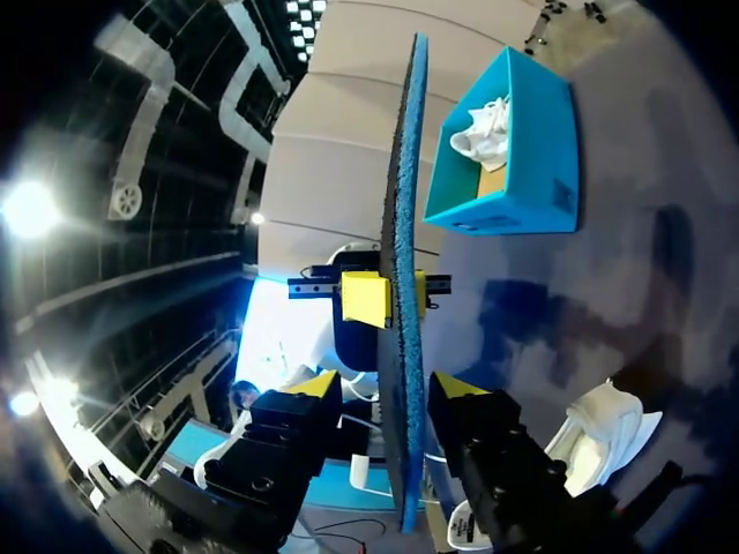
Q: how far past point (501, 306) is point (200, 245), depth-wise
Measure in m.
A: 3.22 meters.
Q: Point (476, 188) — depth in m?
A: 0.60 meters.
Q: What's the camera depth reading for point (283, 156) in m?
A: 1.52 meters.
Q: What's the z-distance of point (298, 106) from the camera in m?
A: 1.43 meters.
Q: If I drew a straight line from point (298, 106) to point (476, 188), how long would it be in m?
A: 1.67 meters.
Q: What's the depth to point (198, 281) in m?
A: 3.78 meters.
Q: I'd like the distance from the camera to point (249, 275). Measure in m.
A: 4.95 meters.
